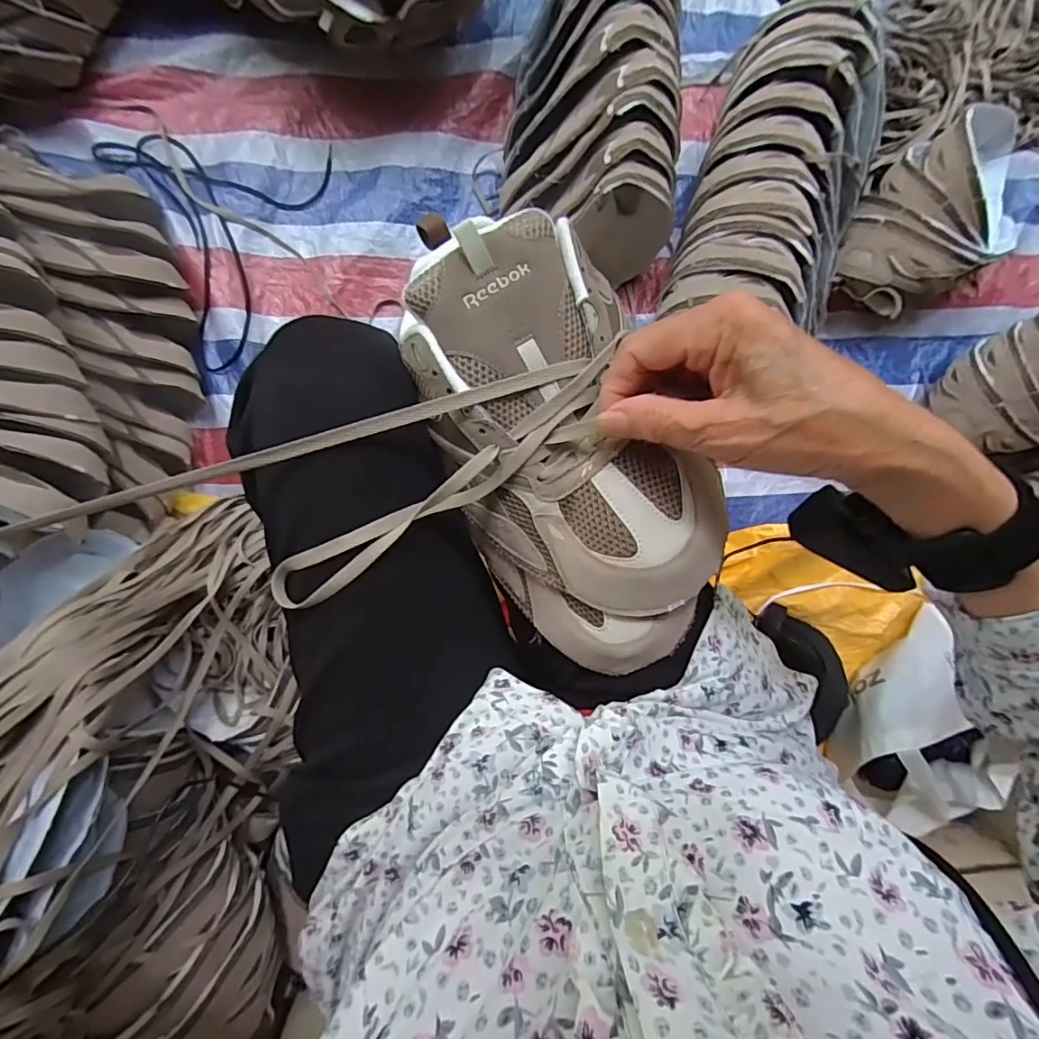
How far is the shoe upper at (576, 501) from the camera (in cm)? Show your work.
Opposite edges: (440, 246), (674, 650)
Real size ≈ 27.0 cm
Size in the image = √((674 − 440)² + (650 − 246)²) = 467 px
Focal length ≈ 510 px
Depth = focal length × real size ÷ size in the image = 510 × 27.0 ÷ 467 = 29.5 cm
